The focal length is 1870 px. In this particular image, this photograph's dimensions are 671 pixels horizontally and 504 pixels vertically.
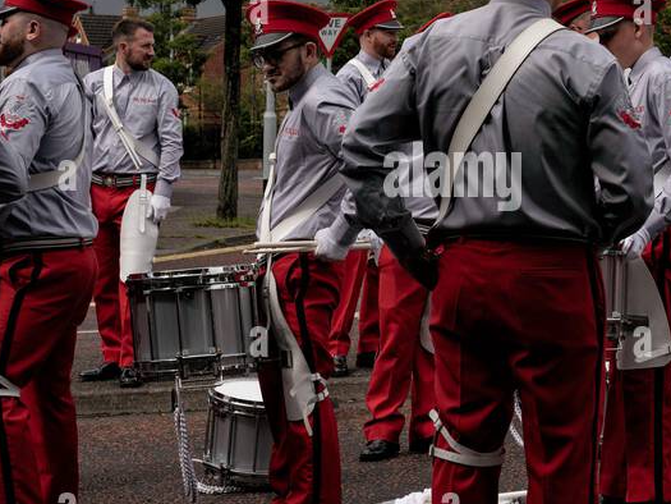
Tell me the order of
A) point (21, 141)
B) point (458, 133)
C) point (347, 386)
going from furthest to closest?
point (347, 386)
point (21, 141)
point (458, 133)

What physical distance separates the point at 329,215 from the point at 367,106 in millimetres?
2333

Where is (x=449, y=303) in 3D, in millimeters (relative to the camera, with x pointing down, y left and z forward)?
(140, -309, 5058)

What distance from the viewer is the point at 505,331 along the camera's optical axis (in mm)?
4979

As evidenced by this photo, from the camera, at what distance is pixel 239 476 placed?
8113 mm

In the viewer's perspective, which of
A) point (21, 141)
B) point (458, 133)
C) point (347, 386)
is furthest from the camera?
point (347, 386)

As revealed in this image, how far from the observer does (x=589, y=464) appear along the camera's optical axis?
5.12m

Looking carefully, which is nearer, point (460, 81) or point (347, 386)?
point (460, 81)

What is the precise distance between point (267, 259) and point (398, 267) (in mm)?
2313

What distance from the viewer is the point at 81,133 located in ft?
25.1

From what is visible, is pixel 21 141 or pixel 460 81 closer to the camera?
pixel 460 81

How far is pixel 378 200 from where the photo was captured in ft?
17.5

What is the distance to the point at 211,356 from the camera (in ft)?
25.3

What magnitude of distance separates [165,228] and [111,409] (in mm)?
20973

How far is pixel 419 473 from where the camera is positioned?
930 centimetres

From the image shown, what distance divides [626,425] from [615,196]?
115 inches

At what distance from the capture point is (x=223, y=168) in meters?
35.9

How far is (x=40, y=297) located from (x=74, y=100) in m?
0.87

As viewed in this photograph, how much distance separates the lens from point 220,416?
8.19 m

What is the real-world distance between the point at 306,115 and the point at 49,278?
123cm

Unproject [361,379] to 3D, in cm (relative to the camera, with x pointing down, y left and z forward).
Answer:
(84, -17, 1237)

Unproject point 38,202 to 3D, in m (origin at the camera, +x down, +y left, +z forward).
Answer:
(-0.19, 1.15, 7.37)

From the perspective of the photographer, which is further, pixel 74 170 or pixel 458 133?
pixel 74 170
